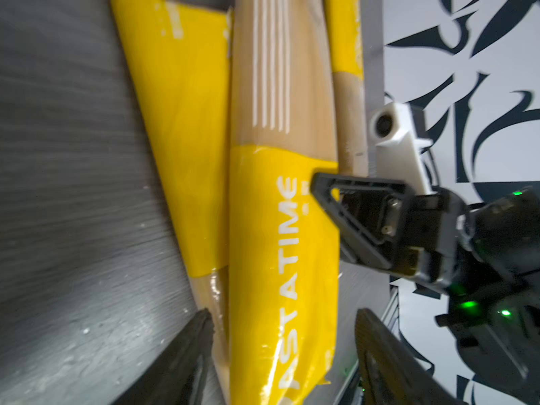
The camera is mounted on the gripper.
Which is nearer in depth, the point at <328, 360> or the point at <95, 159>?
the point at <95, 159>
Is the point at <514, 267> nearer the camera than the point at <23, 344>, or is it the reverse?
the point at <23, 344>
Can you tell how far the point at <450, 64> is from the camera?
around 464 millimetres
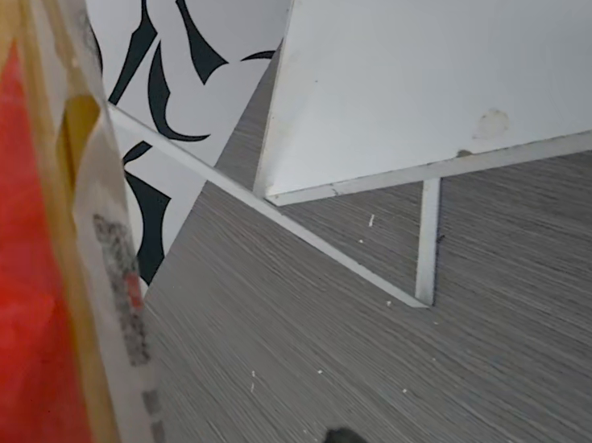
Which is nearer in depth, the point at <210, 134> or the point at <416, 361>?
the point at <416, 361>
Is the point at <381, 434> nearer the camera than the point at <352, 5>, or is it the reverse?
the point at <352, 5>
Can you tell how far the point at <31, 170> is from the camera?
around 70 millimetres
